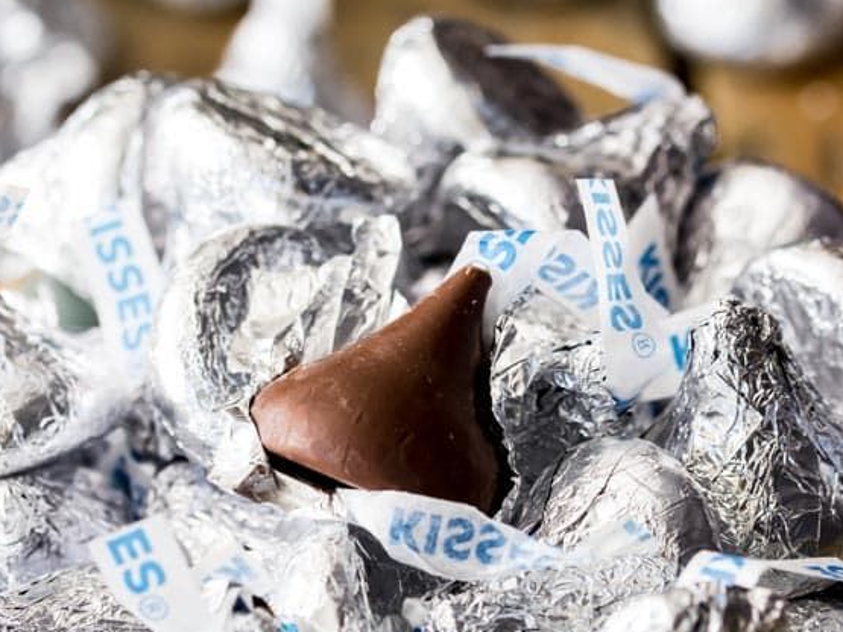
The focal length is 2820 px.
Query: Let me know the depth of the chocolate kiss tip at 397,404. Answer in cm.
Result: 22.9
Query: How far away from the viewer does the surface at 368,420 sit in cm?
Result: 22.7
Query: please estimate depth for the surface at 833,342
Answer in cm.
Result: 25.6
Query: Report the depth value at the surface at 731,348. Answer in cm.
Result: 23.3
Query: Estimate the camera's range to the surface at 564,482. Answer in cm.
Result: 23.3
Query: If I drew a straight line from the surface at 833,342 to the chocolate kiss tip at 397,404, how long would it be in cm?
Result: 4.8
